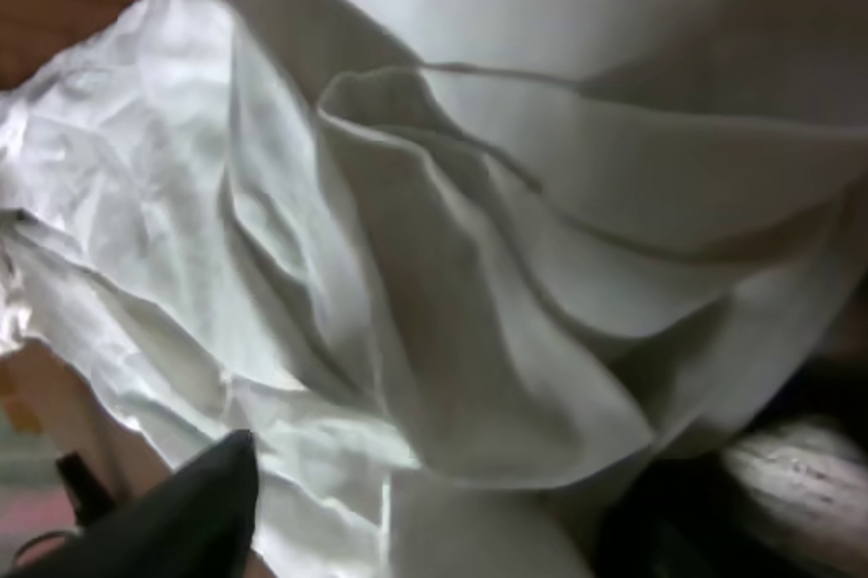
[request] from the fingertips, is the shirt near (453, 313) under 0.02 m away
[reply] no
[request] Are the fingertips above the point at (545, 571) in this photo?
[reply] yes
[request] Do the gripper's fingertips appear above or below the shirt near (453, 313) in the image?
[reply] below
